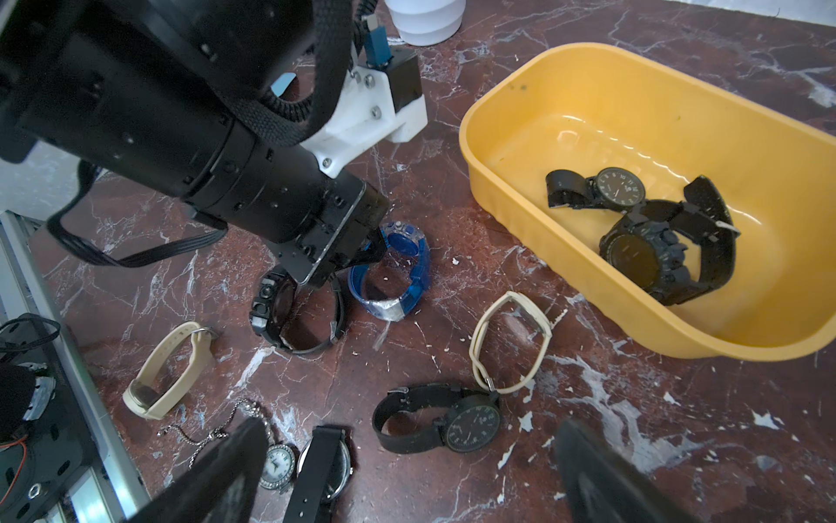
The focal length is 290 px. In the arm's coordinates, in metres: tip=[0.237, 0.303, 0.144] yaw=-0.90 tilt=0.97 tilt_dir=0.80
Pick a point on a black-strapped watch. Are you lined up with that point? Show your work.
Black-strapped watch: at (466, 429)
Spot straight below the gripper: (440, 433)
Offset right in the picture: about 0.016 m
Offset up in the picture: about 0.003 m
Picture right, in the arm's axes = (cos(yaw), sin(yaw)) = (cos(-0.90), sin(-0.90)) = (0.622, -0.783)
Picture up, in the arm's axes = (-sin(yaw), cos(yaw)) = (0.783, 0.622)
Move = offset right * picture right + offset up * picture up = 0.016 * (0.622, -0.783) + 0.003 * (0.783, 0.622) = (0.012, -0.011) m
New position = tip + move = (0.237, 0.303) + (0.012, -0.011) = (0.249, 0.292) m
Length of the move = sqrt(0.012^2 + (-0.011)^2) = 0.016 m
Lined up (within 0.02 m)? 0.016 < 0.02, so yes
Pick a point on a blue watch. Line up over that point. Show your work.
Blue watch: at (405, 236)
Spot straight below the gripper: (440, 433)
Offset right in the picture: about -0.023 m
Offset up in the picture: about 0.136 m
Picture right, in the arm's axes = (cos(yaw), sin(yaw)) = (cos(-0.90), sin(-0.90)) = (0.622, -0.783)
Picture up, in the arm's axes = (-sin(yaw), cos(yaw)) = (0.783, 0.622)
Move = offset right * picture right + offset up * picture up = -0.023 * (0.622, -0.783) + 0.136 * (0.783, 0.622) = (0.092, 0.103) m
New position = tip + move = (0.237, 0.303) + (0.092, 0.103) = (0.329, 0.406) m
Length of the move = sqrt(0.092^2 + 0.103^2) = 0.138 m
Already lined up (within 0.02 m)? 0.138 >= 0.02, so no
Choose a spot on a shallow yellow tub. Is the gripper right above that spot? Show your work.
Shallow yellow tub: at (590, 110)
Spot straight below the gripper: (440, 433)
Offset right in the picture: about 0.156 m
Offset up in the picture: about 0.258 m
Picture right, in the arm's axes = (cos(yaw), sin(yaw)) = (cos(-0.90), sin(-0.90)) = (0.622, -0.783)
Picture up, in the arm's axes = (-sin(yaw), cos(yaw)) = (0.783, 0.622)
Move = offset right * picture right + offset up * picture up = 0.156 * (0.622, -0.783) + 0.258 * (0.783, 0.622) = (0.299, 0.038) m
New position = tip + move = (0.237, 0.303) + (0.299, 0.038) = (0.536, 0.341) m
Length of the move = sqrt(0.299^2 + 0.038^2) = 0.301 m
Lined up (within 0.02 m)? 0.301 >= 0.02, so no
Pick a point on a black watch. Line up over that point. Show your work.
Black watch: at (614, 189)
Spot straight below the gripper: (440, 433)
Offset right in the picture: about 0.154 m
Offset up in the picture: about 0.171 m
Picture right, in the arm's axes = (cos(yaw), sin(yaw)) = (cos(-0.90), sin(-0.90)) = (0.622, -0.783)
Picture up, in the arm's axes = (-sin(yaw), cos(yaw)) = (0.783, 0.622)
Move = offset right * picture right + offset up * picture up = 0.154 * (0.622, -0.783) + 0.171 * (0.783, 0.622) = (0.230, -0.014) m
New position = tip + move = (0.237, 0.303) + (0.230, -0.014) = (0.467, 0.289) m
Length of the move = sqrt(0.230^2 + (-0.014)^2) = 0.230 m
Already lined up (within 0.02 m)? 0.230 >= 0.02, so no
